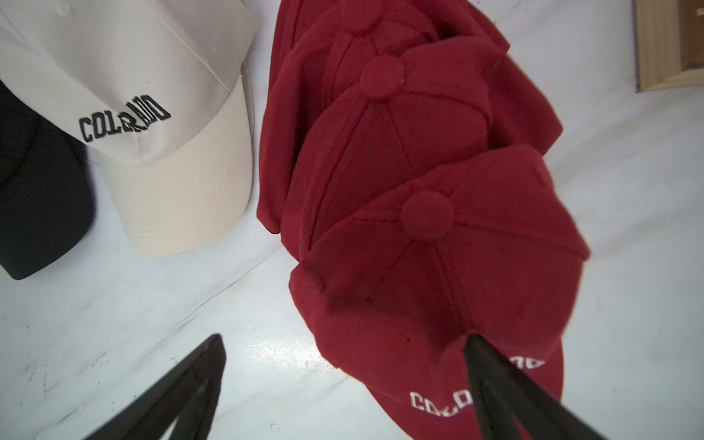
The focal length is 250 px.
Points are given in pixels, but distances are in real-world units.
> Distance between pixel (600,146) and pixel (476,348) please
Approx. 202 millimetres
> What's the camera-distance offset of pixel (578,39) beyond pixel (476,348)?
Approx. 102 millimetres
> Pixel (229,80) to pixel (66,62), how far?
Approx. 97 millimetres
